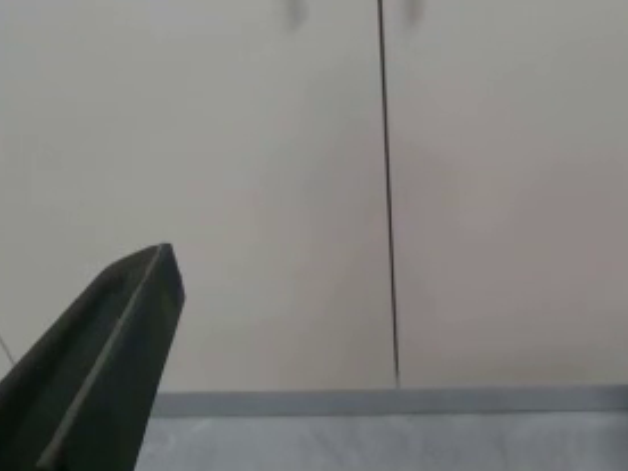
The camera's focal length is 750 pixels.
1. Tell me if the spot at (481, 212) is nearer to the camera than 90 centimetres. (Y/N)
Y
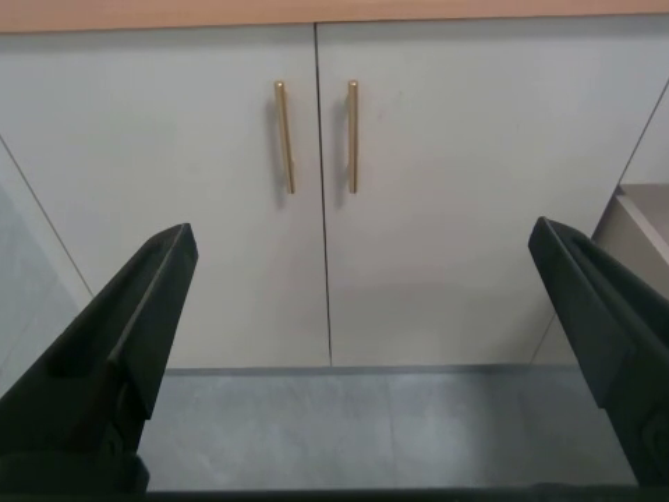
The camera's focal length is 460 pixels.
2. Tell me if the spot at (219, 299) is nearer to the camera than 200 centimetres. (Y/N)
Y
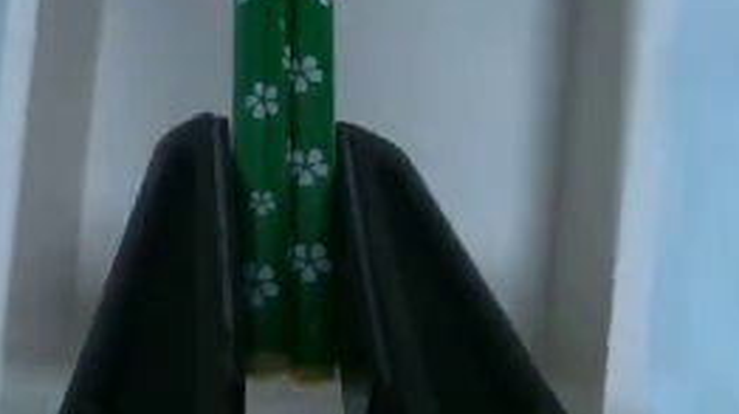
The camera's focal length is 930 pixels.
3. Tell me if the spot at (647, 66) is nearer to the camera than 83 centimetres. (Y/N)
Y
